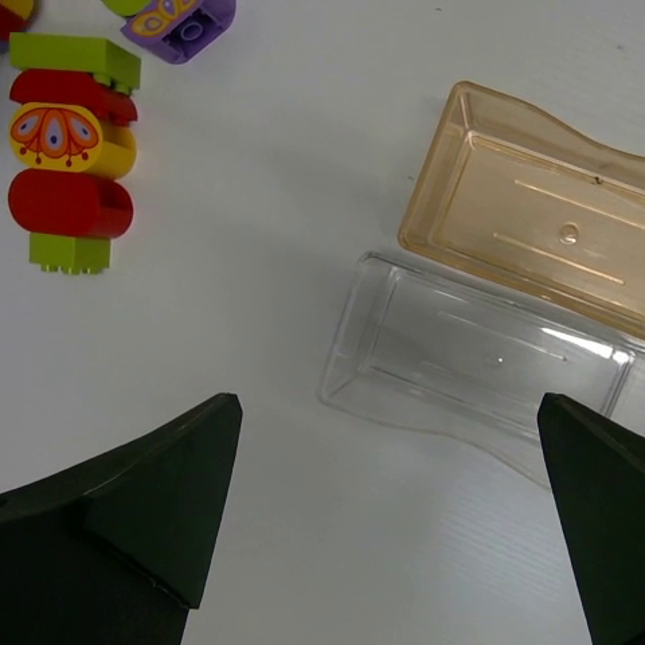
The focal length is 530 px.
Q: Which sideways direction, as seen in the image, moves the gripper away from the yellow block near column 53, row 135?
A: right
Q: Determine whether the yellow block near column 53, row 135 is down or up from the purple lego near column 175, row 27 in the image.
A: down
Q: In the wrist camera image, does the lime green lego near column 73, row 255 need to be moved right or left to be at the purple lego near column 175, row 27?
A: right
